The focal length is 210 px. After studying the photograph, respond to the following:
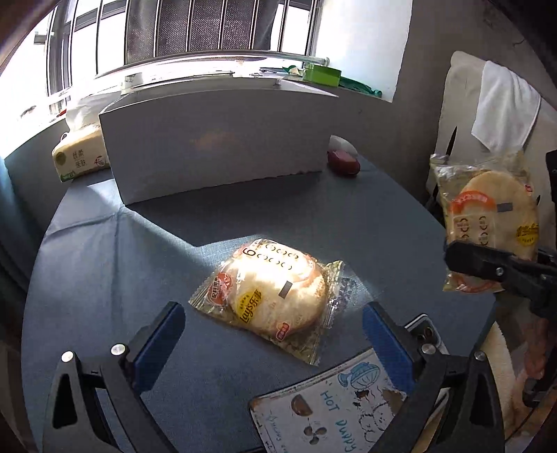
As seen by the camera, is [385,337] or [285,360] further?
[285,360]

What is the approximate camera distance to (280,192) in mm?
256

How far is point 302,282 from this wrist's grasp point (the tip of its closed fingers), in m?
0.027

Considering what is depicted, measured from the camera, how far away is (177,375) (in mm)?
109

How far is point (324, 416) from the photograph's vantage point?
9.3 centimetres

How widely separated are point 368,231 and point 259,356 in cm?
17.5

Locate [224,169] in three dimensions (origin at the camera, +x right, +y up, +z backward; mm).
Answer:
(-60, 86, -241)

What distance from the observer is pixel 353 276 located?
0.594ft

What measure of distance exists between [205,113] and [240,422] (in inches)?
10.23

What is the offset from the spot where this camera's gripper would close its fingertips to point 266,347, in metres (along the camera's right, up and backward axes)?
(-0.005, -0.037, -0.002)

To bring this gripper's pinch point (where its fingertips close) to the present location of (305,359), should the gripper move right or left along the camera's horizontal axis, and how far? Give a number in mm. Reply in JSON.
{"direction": "right", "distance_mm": 21}

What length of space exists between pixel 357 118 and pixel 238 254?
23.67 inches

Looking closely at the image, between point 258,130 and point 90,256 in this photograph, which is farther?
point 258,130

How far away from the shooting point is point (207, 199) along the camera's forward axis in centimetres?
23.2

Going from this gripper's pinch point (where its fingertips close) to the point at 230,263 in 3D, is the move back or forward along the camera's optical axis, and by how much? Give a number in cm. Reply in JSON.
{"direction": "forward", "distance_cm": 2.4}

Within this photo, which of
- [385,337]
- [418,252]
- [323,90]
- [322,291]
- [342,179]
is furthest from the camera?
[323,90]

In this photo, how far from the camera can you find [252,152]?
0.788 ft

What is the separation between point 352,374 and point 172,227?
20.1 cm

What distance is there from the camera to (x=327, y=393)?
10.3 cm

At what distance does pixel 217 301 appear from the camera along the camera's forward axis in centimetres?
14.5

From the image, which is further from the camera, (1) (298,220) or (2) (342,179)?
(2) (342,179)

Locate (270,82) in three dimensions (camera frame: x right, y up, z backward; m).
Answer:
(-0.007, 0.313, -0.338)

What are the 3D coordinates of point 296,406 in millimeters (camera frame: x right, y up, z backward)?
(13, -96, -98)

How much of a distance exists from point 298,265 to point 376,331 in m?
0.080

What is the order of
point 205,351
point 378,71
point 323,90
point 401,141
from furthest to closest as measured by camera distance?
point 401,141 → point 378,71 → point 323,90 → point 205,351

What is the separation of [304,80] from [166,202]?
472mm

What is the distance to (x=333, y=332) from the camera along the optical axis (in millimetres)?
143
